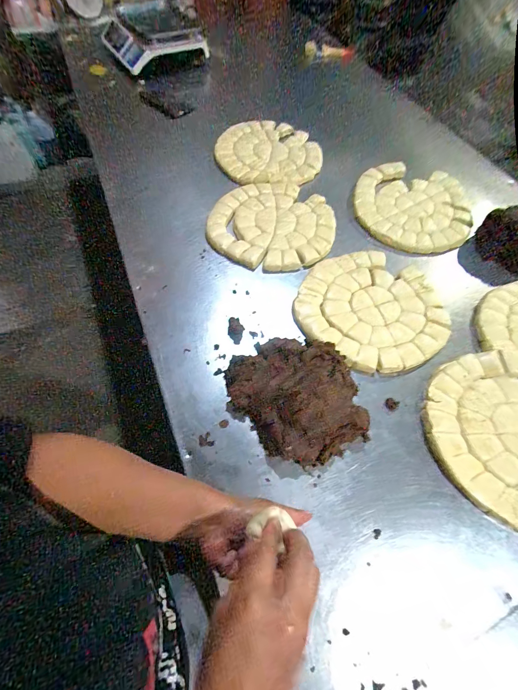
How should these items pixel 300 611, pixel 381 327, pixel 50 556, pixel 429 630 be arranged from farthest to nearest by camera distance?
pixel 381 327 > pixel 429 630 > pixel 50 556 > pixel 300 611

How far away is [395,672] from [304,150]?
4.071 ft

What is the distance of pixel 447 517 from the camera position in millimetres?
529

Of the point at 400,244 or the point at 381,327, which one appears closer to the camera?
the point at 381,327

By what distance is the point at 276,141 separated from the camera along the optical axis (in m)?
1.026

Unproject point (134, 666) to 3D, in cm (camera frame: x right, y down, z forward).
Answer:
(-12.1, 31.2, 30.1)

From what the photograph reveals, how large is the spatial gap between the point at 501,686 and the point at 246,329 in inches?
26.97

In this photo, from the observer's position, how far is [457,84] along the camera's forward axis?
0.877 metres

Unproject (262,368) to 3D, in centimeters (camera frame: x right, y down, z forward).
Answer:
(0.7, 4.5, 61.1)

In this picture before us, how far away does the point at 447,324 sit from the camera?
28.18 inches

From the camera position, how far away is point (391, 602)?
0.474m

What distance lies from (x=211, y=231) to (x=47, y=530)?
705 mm

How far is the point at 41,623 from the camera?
0.297 metres

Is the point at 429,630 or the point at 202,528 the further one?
the point at 429,630

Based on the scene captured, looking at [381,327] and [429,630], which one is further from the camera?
[381,327]

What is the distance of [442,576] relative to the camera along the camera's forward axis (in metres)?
0.495

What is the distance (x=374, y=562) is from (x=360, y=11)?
5.400 ft

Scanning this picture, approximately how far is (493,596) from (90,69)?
92.7 centimetres

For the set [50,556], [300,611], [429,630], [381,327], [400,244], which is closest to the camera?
[300,611]

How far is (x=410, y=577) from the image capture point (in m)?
0.488

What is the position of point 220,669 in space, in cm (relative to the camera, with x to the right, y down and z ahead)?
(-2.6, 22.0, 21.1)

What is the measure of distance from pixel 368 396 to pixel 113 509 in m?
0.484

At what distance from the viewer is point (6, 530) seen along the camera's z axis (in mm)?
299
